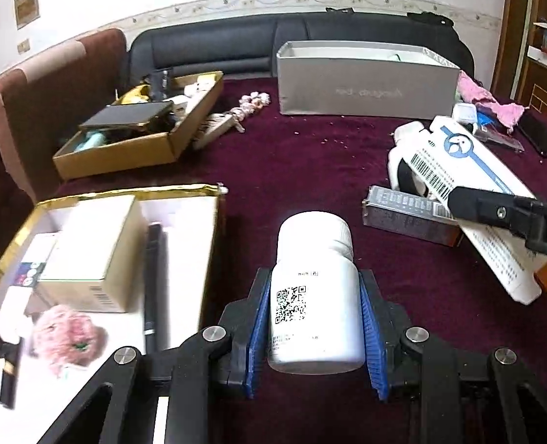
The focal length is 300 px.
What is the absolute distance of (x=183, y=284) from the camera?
0.765 ft

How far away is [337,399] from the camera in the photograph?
0.522 ft

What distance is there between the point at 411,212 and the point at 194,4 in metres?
1.746

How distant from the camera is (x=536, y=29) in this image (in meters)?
0.726

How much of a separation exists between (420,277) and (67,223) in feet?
1.038

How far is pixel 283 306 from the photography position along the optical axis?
0.093 m

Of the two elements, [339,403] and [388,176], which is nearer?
[339,403]

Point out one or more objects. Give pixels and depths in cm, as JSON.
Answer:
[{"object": "cream carton", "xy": [88, 260], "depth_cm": 19.9}, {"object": "black pen", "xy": [154, 279], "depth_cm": 22.4}, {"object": "dark red cloth-covered desk", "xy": [317, 162], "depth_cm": 35.6}, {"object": "square code label", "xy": [291, 304], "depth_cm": 9.1}]

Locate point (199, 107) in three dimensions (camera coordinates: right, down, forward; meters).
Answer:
(-0.110, -0.162, 0.399)

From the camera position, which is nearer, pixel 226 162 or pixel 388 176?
pixel 388 176

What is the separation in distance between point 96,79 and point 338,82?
1469 millimetres

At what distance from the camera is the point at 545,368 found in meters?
0.133

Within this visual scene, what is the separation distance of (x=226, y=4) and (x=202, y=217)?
1.615 meters

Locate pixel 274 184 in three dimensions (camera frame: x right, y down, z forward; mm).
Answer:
(1, -41, 328)

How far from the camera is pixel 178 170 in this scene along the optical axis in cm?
36.6

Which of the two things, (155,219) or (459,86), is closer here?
(155,219)

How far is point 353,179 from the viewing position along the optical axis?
12.78 inches

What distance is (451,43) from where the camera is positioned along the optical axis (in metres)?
1.156
